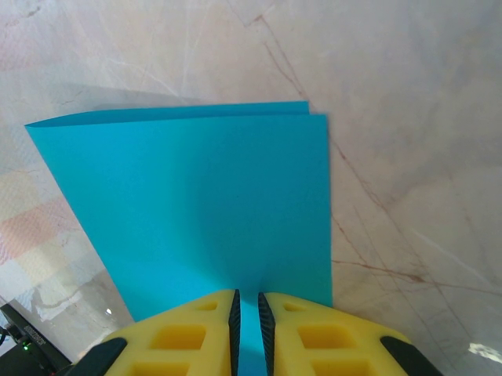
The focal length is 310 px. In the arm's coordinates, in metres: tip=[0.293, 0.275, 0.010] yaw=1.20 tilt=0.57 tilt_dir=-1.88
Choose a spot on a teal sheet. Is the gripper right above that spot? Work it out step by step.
Teal sheet: pixel (196, 201)
Where the gripper would land: (254, 302)
Error right in the picture ~ -0.017 m
Error up in the picture ~ 0.032 m
Picture right, in the arm's axes = (cos(yaw), sin(yaw)) = (cos(1.20), sin(1.20)) = (0.362, 0.932)
Picture up, in the arm's axes = (-sin(yaw), cos(yaw)) = (-0.932, 0.362)
Move = error right * picture right + error up * picture up = -0.017 * (0.362, 0.932) + 0.032 * (-0.932, 0.362) = (-0.036, -0.004) m
New position = tip + move = (0.293, 0.275) + (-0.036, -0.004) = (0.257, 0.271) m
Distance to move = sqrt((-0.036)**2 + (-0.004)**2) = 0.036 m
Lined up (within 0.02 m)? 0.036 >= 0.02, so no
